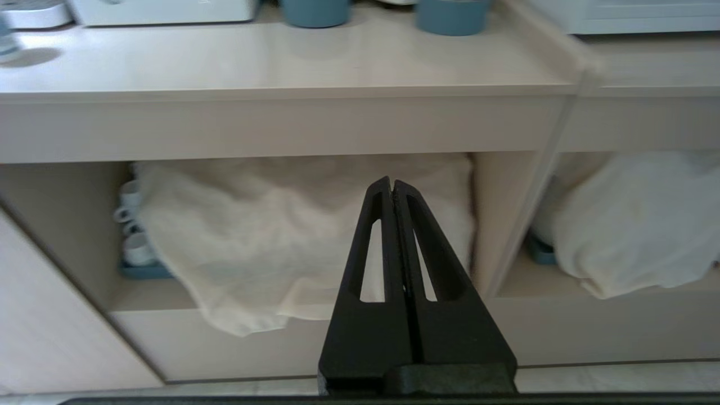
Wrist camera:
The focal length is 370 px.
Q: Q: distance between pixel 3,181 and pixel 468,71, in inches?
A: 27.6 in.
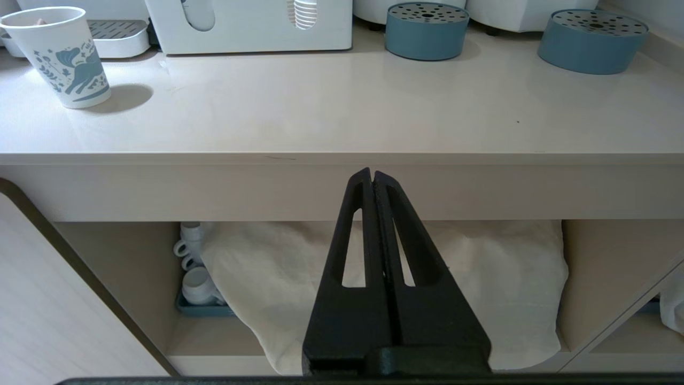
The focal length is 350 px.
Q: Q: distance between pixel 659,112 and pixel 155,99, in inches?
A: 23.1 in.
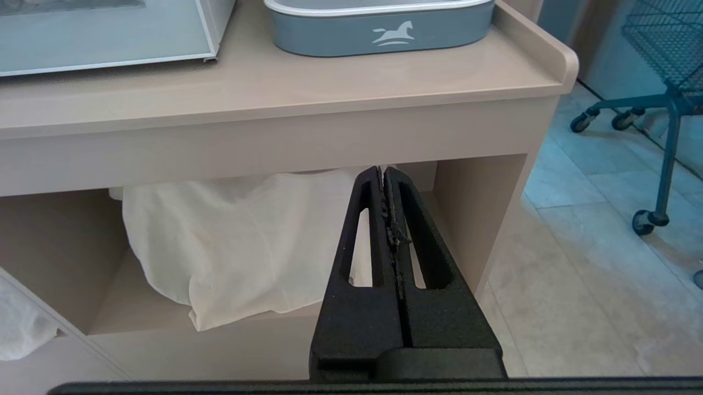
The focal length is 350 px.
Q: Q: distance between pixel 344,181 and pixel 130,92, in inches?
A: 12.8 in.
